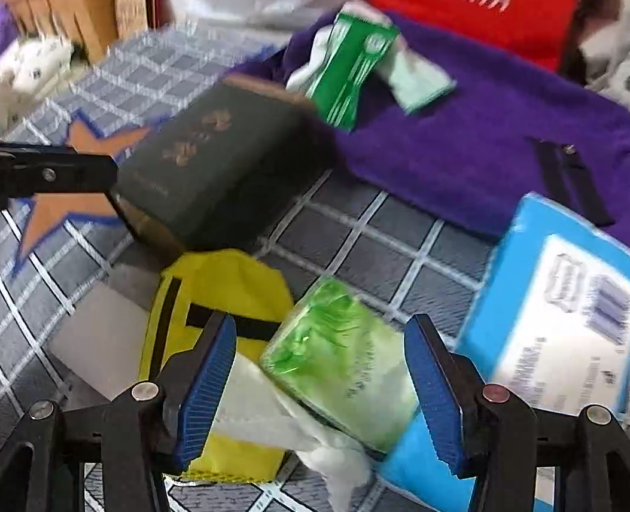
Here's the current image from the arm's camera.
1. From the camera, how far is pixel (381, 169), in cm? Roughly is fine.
Estimated at 22 centimetres.
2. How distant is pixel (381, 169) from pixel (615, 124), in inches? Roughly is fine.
They're about 10 inches apart.
